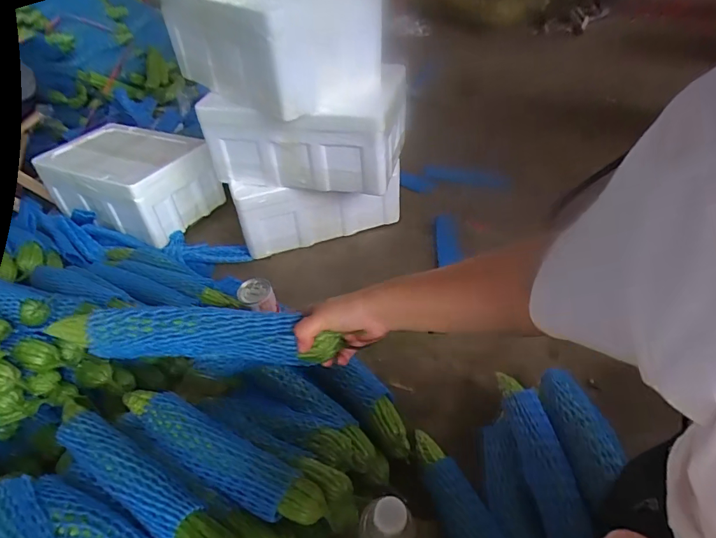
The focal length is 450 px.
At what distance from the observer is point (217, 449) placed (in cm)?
52.7

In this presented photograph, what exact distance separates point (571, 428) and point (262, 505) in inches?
16.74

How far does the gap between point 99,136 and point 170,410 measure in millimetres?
899

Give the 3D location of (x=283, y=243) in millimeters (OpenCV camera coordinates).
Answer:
(-180, -61, 1080)

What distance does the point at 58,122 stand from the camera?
149.3 centimetres

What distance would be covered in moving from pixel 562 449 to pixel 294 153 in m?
0.692

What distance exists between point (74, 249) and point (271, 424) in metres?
0.668

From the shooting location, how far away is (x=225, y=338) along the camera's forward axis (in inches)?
19.63

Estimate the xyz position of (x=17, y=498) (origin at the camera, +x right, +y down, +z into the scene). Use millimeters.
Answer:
(-362, 244, 478)

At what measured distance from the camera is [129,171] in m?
1.017

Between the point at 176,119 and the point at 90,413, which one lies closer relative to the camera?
the point at 90,413

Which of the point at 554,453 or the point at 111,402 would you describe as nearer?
the point at 554,453

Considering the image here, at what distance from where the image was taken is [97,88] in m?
1.561

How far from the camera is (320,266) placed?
1132 mm

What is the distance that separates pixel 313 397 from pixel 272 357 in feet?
0.659

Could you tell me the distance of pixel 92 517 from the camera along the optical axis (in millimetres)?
465

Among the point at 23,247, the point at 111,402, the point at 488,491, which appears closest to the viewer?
the point at 488,491

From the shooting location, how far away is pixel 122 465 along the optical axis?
20.26 inches

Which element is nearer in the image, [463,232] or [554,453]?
[554,453]

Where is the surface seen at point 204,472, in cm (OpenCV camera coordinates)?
(-17.8, 23.4, 51.9)

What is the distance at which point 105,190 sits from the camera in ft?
3.373

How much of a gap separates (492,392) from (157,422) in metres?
0.531

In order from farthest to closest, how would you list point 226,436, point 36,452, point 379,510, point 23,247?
point 23,247 → point 36,452 → point 226,436 → point 379,510
